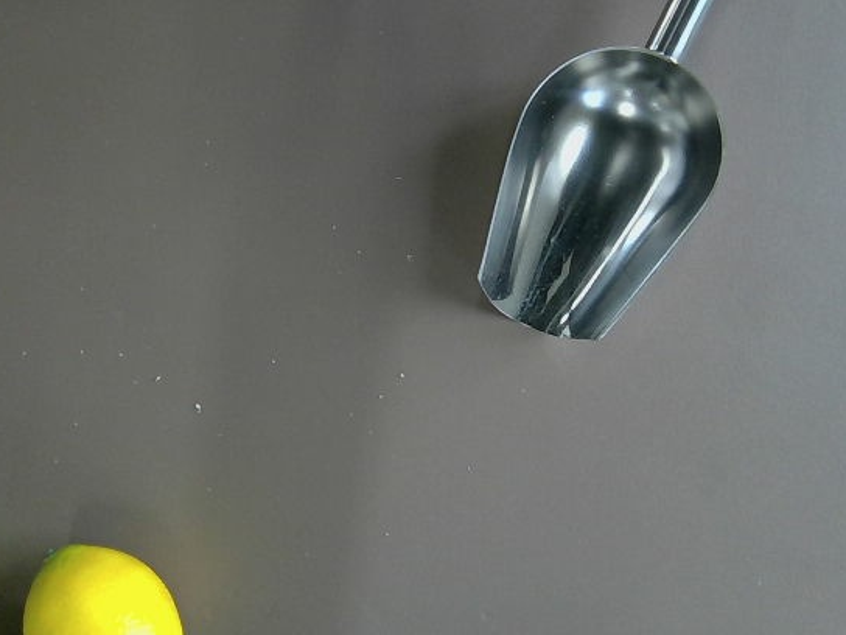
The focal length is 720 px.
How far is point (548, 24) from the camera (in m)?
0.379
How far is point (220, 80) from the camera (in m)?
0.388
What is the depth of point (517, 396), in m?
0.385
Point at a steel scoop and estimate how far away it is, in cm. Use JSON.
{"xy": [601, 206], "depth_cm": 35.8}
